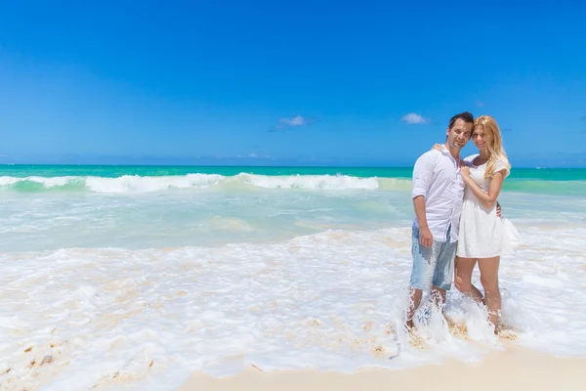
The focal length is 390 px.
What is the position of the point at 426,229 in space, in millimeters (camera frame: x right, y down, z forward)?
(1142, 289, 3305)

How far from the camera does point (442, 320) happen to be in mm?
3686

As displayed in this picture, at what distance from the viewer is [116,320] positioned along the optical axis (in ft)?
13.6

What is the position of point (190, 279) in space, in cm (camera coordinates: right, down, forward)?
(-151, 124, 571)

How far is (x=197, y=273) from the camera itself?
6004 millimetres

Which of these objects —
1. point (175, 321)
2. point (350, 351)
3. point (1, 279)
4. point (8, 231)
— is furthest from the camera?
point (8, 231)

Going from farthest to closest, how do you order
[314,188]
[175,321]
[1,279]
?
1. [314,188]
2. [1,279]
3. [175,321]

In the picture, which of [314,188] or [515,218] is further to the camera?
[314,188]

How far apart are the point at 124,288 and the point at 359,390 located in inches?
139

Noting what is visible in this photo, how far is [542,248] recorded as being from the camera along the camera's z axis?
25.0ft

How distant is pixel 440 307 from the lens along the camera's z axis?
3674 millimetres

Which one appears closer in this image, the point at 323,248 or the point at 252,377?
the point at 252,377

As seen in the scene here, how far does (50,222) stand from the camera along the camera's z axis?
35.4 feet

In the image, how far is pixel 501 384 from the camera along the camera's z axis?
300cm

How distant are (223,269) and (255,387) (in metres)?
3.30

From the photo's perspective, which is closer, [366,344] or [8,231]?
[366,344]

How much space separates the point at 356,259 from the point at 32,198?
17194 millimetres

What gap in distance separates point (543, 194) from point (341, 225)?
20981 mm

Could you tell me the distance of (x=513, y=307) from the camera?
13.0 feet

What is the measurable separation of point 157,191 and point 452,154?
22672 millimetres

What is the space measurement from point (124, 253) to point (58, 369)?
13.3ft

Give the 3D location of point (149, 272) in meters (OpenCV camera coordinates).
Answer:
(-2.21, 1.18, 5.96)

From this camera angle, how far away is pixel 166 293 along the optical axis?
5012 millimetres
